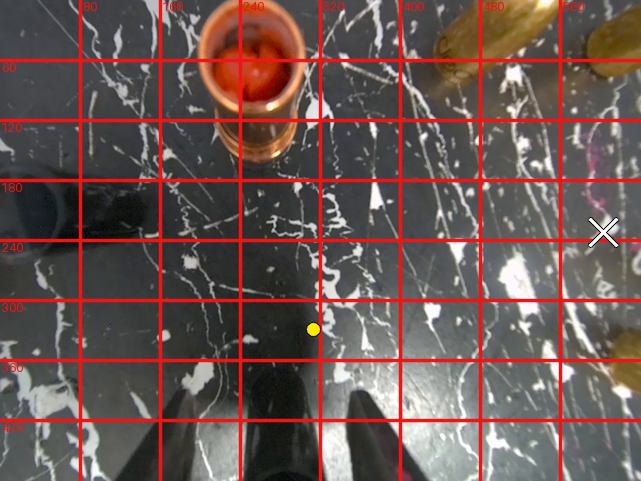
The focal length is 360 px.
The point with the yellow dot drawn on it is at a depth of 0.121 m.
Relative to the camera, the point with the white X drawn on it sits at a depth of 0.134 m.
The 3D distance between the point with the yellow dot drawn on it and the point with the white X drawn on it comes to 0.104 m.
